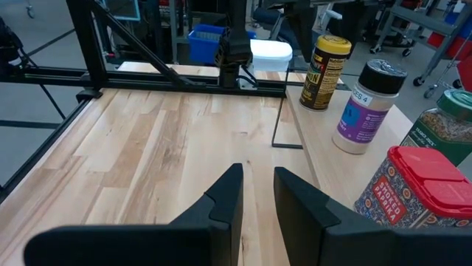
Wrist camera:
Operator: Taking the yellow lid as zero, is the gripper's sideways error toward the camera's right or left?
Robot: Left
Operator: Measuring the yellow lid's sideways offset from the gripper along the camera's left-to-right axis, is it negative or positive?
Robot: Positive
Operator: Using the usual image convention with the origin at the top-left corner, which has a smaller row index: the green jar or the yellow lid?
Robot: The yellow lid
